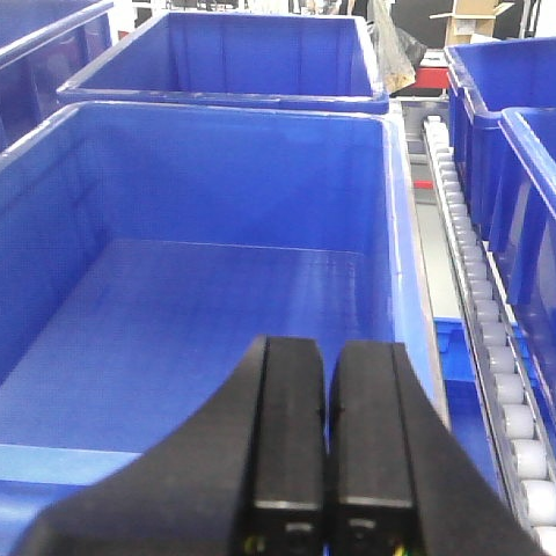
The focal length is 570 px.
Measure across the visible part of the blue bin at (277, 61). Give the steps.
Physical size ≈ 34.1 cm
Endpoints: (102, 56), (375, 65)
Size in pixels = sqrt((375 - 102)^2 + (65 - 56)^2) = 273 px
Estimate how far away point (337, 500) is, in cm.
7.7
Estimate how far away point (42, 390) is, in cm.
45.3
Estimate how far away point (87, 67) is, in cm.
67.0
